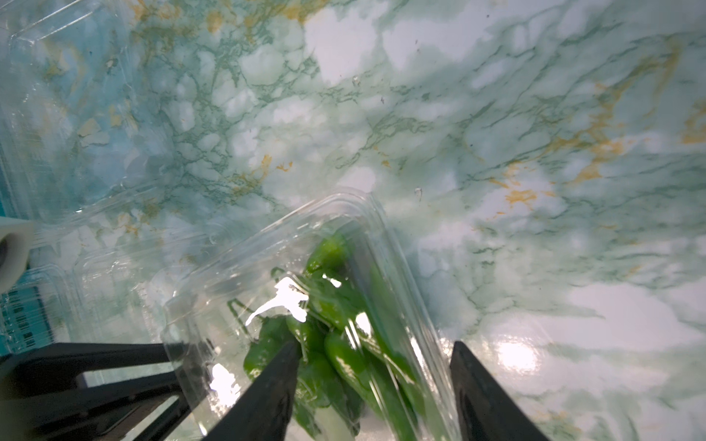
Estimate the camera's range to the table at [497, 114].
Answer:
12.5 centimetres
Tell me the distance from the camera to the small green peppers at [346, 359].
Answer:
12.8 centimetres
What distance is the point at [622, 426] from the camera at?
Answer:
12.3 centimetres
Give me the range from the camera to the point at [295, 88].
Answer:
15.8 centimetres
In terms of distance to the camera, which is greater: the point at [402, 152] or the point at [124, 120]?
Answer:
The point at [124, 120]
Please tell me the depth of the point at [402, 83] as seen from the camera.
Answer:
13.8 centimetres
